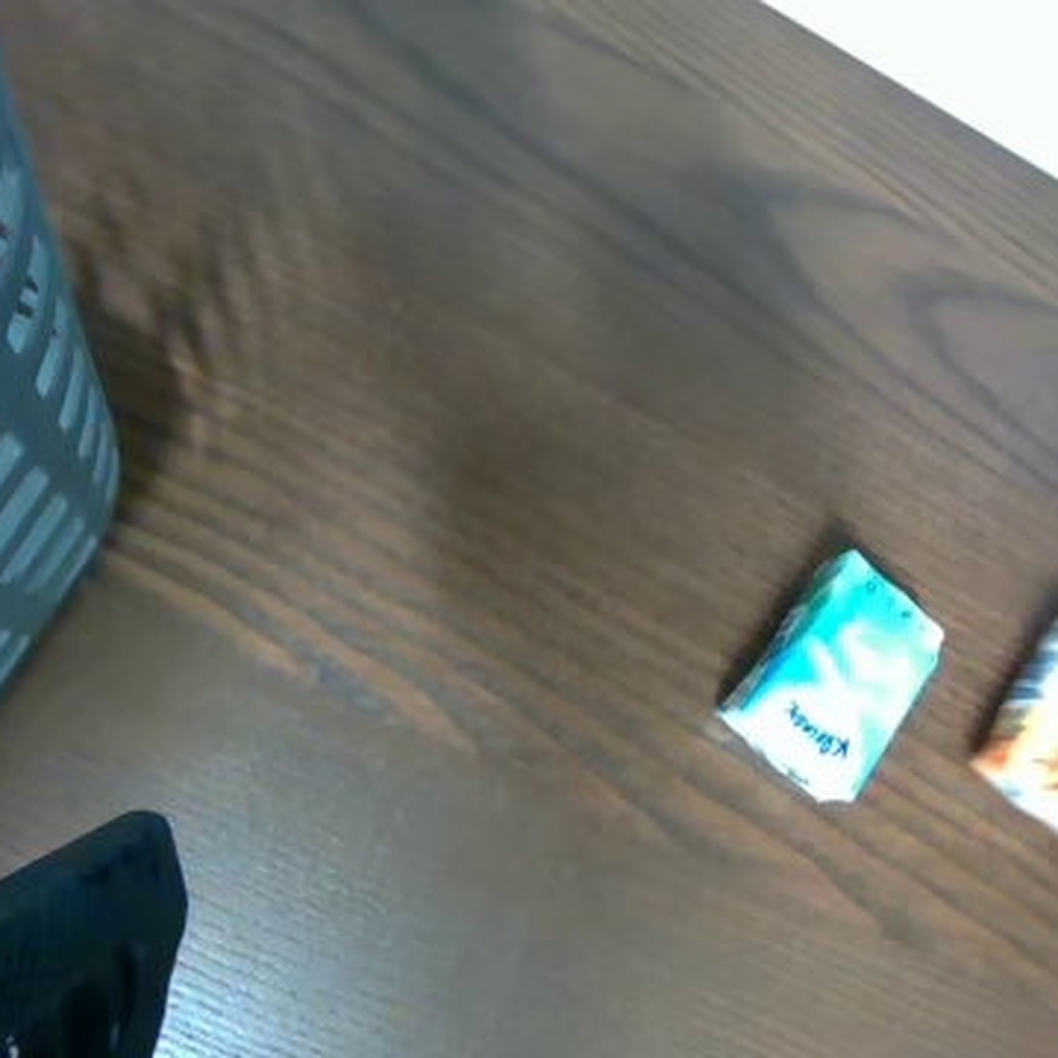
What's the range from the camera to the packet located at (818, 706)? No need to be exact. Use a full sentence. From the look of it, the packet located at (818, 706) is 0.33 m from the camera.
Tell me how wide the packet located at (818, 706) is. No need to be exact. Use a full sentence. The breadth of the packet located at (818, 706) is about 0.05 m.
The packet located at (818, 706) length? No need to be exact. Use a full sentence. The true length of the packet located at (818, 706), not its pixel size, is 0.08 m.
